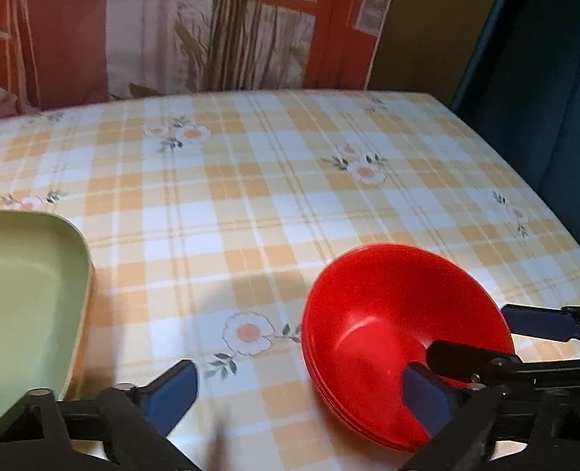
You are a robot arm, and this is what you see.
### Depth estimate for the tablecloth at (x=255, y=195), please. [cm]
about 32.5 centimeters

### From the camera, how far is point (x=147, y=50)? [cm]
about 46.9 centimeters

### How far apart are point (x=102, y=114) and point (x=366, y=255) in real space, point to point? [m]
about 0.356 meters

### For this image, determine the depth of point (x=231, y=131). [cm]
about 39.4 centimeters

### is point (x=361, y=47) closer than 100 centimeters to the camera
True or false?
true

